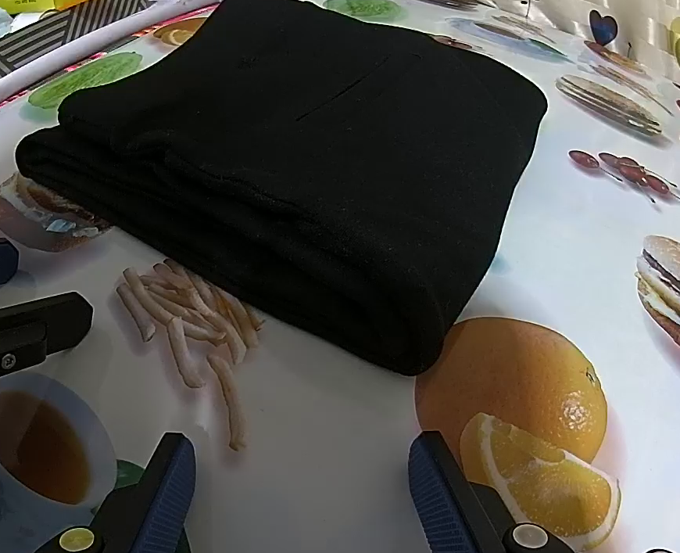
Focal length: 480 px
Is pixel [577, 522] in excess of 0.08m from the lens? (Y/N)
Y
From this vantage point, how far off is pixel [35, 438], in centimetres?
In this image, the depth of pixel [35, 438] is roughly 11.6cm.
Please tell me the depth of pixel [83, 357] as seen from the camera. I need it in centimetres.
The distance from the camera to pixel [83, 357] is 13.8cm.
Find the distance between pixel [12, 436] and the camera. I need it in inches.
Pixel [12, 436] lies at roughly 4.5in from the camera.
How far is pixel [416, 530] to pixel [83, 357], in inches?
The straight-line distance between pixel [416, 530] and pixel [83, 357] is 4.5in.
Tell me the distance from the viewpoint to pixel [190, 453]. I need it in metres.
Seen from the camera, pixel [190, 453] lies at a depth of 0.108m.
